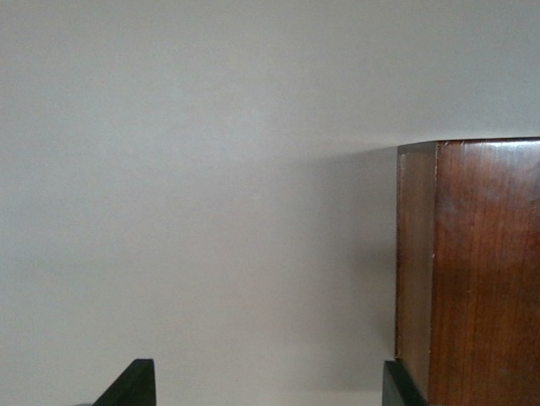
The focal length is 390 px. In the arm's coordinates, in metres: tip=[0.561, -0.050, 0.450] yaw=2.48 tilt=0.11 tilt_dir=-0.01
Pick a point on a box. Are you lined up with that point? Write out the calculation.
Box: at (522, 280)
Going straight down, the gripper lands at: (313, 228)
Offset right in the picture ≈ 0.219 m
Offset up in the picture ≈ -0.024 m
Picture right, in the arm's axes = (cos(yaw), sin(yaw)) = (cos(2.48), sin(2.48)) = (-0.789, 0.614)
Picture up, in the arm's axes = (-sin(yaw), cos(yaw)) = (-0.614, -0.789)
Move = offset right × picture right + offset up × picture up = 0.219 × (-0.789, 0.614) + (-0.024) × (-0.614, -0.789) = (-0.158, 0.153) m
Goal = tip + move = (0.561, -0.050) + (-0.158, 0.153) = (0.403, 0.103) m
Length of the move = √((-0.158)² + 0.153²) = 0.220 m
Lined up (within 0.02 m)? 0.220 ≥ 0.02, so no
